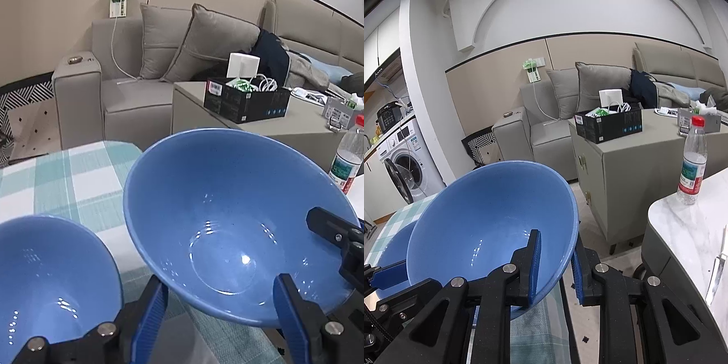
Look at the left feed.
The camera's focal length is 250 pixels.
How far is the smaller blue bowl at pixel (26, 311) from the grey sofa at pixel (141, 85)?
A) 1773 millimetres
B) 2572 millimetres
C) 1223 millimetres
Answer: C
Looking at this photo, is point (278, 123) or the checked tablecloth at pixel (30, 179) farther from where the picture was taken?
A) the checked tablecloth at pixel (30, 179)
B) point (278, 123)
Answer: B
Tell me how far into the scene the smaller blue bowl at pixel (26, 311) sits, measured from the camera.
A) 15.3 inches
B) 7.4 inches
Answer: B
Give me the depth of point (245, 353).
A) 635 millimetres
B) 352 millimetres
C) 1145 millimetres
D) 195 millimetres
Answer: D
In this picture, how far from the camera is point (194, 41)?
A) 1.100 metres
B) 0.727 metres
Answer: A
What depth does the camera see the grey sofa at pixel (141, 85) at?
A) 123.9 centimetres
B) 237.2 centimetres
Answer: A
